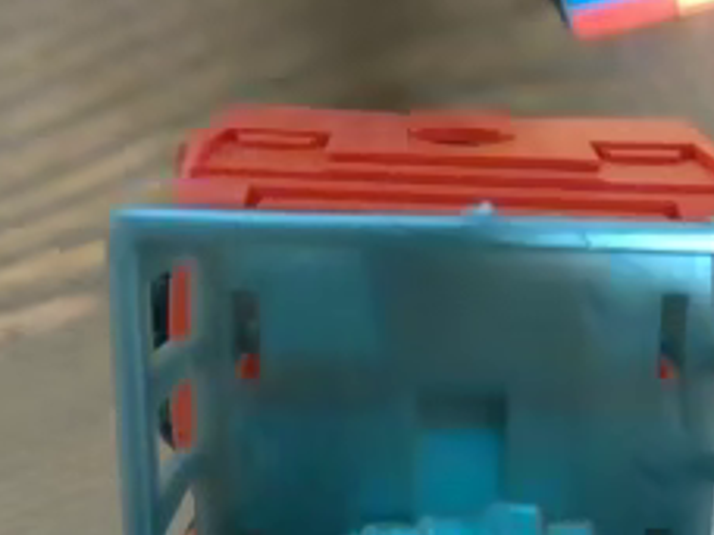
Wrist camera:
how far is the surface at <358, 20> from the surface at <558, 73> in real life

0.053 m

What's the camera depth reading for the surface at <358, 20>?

0.261 m

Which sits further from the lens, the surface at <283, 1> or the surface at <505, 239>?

the surface at <283, 1>

